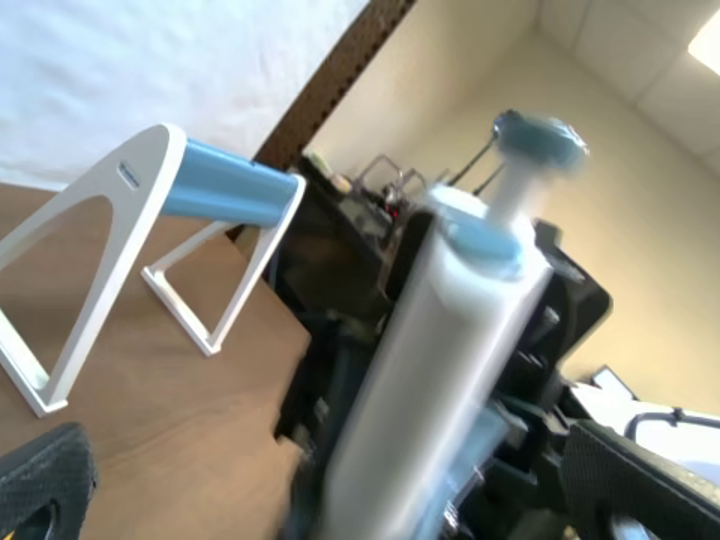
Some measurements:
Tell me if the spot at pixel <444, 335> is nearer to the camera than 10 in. Yes
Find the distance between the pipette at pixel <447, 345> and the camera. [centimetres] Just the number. 11.2
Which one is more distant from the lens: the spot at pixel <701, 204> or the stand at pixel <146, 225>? spot at pixel <701, 204>
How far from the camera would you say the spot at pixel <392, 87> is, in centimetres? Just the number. 224.5
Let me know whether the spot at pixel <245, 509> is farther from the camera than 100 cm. No
